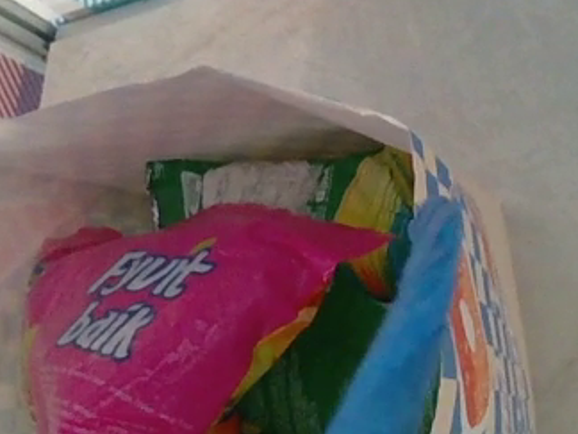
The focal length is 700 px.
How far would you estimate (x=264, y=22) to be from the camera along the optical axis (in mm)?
550

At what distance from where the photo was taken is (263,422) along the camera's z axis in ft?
0.856

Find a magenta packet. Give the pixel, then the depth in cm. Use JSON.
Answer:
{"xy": [165, 324], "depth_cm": 19.6}

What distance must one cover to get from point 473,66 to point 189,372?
12.76 inches

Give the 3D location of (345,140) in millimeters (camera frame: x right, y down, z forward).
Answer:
(20, -28, 256)

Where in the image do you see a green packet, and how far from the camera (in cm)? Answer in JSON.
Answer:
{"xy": [254, 190], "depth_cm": 27.2}

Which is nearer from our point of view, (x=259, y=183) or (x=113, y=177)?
(x=259, y=183)

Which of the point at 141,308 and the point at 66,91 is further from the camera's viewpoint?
the point at 66,91

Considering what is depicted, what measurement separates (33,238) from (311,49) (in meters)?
0.267

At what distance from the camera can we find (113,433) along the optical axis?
0.608 feet

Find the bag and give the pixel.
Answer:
(200, 91)

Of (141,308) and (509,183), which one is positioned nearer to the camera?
(141,308)

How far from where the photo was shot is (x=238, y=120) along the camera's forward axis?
0.252 meters

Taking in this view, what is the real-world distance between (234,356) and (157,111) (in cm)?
10.1

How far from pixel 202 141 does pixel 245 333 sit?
0.106m

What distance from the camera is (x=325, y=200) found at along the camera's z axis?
0.256m

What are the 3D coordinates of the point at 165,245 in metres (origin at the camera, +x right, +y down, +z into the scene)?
(-0.041, 0.009, 0.229)

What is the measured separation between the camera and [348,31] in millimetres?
505

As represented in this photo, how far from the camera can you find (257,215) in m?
0.232

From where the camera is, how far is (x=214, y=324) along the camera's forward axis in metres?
0.194
